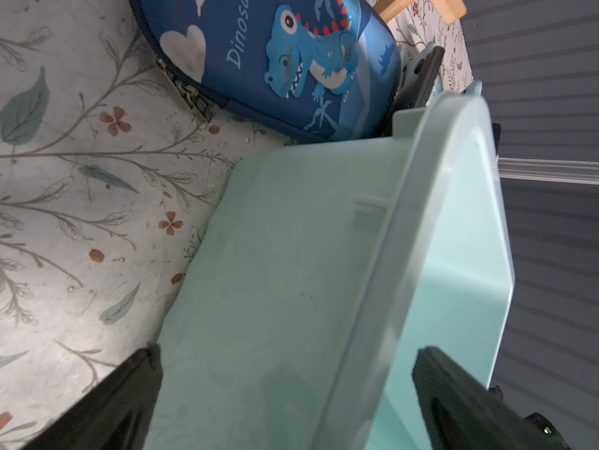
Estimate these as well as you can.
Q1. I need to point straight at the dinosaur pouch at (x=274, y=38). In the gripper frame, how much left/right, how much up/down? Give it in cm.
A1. You'd move 0.5 cm left and 9.9 cm up.

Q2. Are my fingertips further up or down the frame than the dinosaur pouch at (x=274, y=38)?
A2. In the frame, the fingertips appear further down.

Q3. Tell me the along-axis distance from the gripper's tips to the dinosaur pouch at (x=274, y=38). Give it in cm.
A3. Close to 12.4 cm.

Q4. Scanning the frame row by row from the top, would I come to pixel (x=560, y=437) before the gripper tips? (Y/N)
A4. N.

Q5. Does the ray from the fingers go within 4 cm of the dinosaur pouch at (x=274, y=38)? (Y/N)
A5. N

